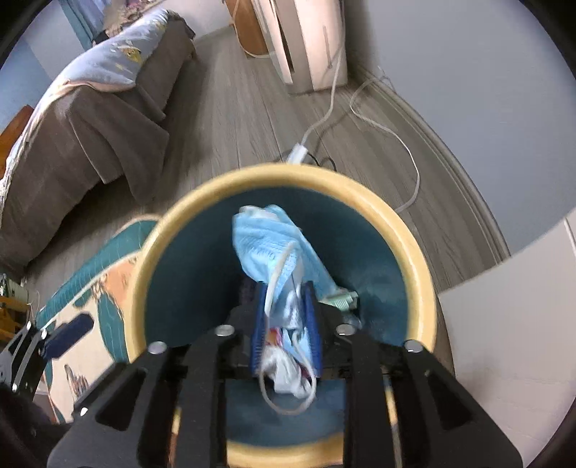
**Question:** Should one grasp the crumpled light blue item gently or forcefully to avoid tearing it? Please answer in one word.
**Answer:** Gently

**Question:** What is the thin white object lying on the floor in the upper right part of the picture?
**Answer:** A white cable

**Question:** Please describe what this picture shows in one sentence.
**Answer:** A dark robotic gripper is positioned over a round, pale-rimmed container holding a crumpled light blue item and other small objects, with a wood-look floor and a draped piece of furniture behind it.

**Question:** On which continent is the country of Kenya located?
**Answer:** Africa

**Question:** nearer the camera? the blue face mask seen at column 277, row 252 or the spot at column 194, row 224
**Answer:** blue face mask seen at column 277, row 252

